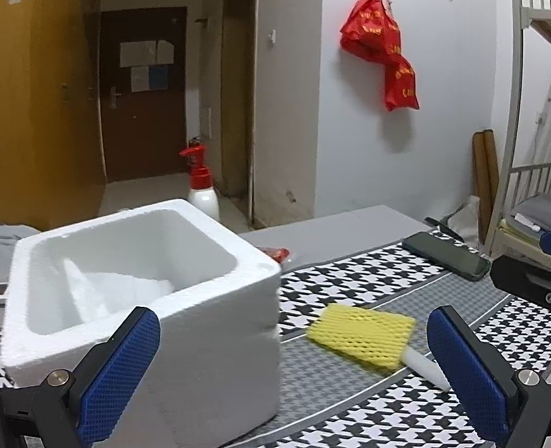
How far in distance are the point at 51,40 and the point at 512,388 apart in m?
1.898

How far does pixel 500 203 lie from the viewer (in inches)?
49.53

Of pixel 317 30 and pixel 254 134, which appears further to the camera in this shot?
pixel 254 134

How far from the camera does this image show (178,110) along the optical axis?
3580 mm

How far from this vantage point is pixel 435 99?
168.1 centimetres

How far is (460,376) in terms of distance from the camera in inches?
3.14

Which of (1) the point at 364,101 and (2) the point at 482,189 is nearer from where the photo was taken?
(1) the point at 364,101

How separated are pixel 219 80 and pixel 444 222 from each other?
224.3 centimetres

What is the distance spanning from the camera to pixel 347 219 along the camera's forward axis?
2.254 feet

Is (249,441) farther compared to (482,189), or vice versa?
(482,189)

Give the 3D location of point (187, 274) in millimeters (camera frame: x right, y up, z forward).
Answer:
(-84, -48, 297)

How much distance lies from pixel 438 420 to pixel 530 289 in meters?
0.204

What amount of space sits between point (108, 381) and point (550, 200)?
81.52 inches

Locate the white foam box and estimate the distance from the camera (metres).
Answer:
(207, 356), 0.183 metres

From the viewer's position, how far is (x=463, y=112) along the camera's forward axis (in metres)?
1.833

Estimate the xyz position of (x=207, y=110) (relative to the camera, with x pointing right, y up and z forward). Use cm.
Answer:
(-73.2, 120.4, 325.3)

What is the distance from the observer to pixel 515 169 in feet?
4.000

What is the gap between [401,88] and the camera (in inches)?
56.75
